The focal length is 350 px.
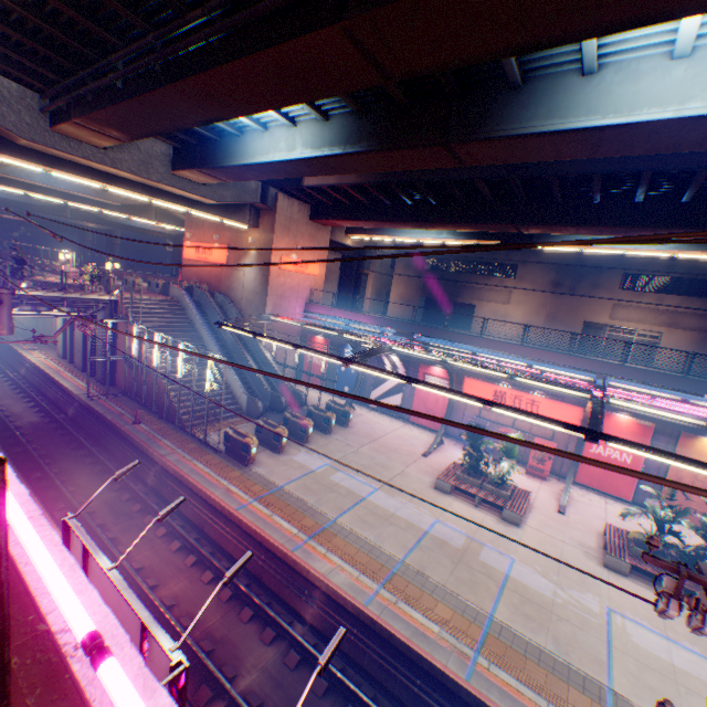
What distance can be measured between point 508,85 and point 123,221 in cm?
5555

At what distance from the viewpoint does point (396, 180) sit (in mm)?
20688

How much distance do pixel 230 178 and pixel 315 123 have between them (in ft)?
24.8

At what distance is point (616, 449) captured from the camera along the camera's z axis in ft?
61.4

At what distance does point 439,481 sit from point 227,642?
425 inches

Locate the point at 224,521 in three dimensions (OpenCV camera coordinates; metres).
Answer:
(-5.03, 6.58, 13.80)

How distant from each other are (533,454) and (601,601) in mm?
9137

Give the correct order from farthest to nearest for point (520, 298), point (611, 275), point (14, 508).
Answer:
point (520, 298) → point (611, 275) → point (14, 508)

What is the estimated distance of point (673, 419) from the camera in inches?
377

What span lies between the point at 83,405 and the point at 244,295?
13.2 meters

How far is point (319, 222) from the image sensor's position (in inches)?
1149

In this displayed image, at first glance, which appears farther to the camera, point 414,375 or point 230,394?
point 414,375

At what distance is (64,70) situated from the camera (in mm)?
13547

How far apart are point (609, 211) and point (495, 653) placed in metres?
19.6

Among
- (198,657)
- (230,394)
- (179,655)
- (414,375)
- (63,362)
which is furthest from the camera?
(63,362)

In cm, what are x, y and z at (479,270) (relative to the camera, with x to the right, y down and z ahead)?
(1550, -1022, 4331)

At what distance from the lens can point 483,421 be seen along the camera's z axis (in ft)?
73.0

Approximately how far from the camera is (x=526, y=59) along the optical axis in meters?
9.11

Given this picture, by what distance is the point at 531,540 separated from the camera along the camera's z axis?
1447cm

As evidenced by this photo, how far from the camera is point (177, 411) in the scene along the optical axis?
790 inches

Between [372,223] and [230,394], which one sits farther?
[372,223]

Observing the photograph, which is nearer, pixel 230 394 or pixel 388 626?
pixel 388 626

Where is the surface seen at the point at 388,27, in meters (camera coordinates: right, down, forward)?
(0.66, -6.20, 6.71)
